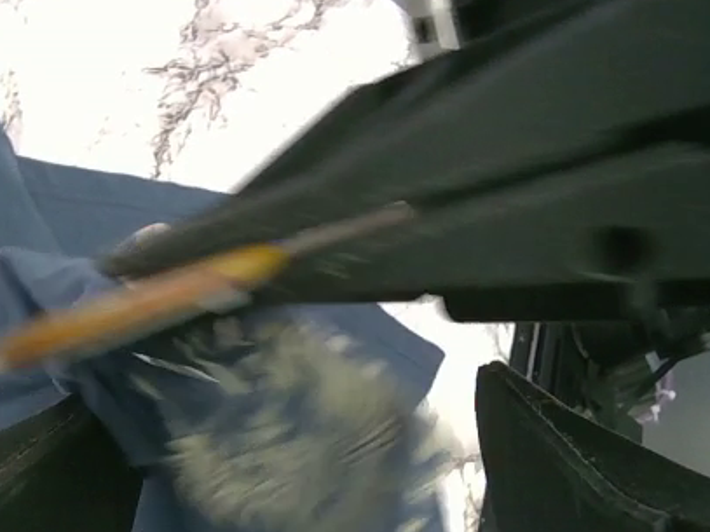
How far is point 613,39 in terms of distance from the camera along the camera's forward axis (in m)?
0.098

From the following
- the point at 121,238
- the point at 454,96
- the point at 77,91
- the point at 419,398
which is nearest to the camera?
the point at 454,96

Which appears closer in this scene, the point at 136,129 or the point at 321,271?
the point at 321,271

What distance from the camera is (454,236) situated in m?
0.105

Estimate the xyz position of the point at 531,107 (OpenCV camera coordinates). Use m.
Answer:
(0.026, -0.023, 0.102)

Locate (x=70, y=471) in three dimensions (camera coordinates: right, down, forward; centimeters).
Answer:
(-4.3, 3.1, 10.2)

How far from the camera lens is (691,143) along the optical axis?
0.101 m

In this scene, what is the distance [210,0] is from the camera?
1.828 ft

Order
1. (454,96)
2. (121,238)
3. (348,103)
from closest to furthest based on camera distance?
(454,96) → (348,103) → (121,238)

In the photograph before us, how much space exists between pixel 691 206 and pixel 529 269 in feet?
0.081

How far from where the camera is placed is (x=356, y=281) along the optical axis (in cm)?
10.7

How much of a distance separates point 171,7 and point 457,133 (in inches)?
19.19

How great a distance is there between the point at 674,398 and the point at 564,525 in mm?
660

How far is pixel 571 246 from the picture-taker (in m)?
0.105

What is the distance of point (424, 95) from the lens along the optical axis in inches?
5.32

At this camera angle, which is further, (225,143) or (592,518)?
(225,143)

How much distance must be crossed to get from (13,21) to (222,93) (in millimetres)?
147

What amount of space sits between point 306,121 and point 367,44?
0.466 feet

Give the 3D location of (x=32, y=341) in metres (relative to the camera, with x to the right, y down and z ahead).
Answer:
(-0.039, 0.009, 0.081)

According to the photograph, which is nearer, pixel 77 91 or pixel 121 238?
pixel 121 238

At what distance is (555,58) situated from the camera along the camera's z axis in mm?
101

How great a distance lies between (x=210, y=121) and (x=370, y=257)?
0.421 metres

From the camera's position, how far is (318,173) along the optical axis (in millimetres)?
107
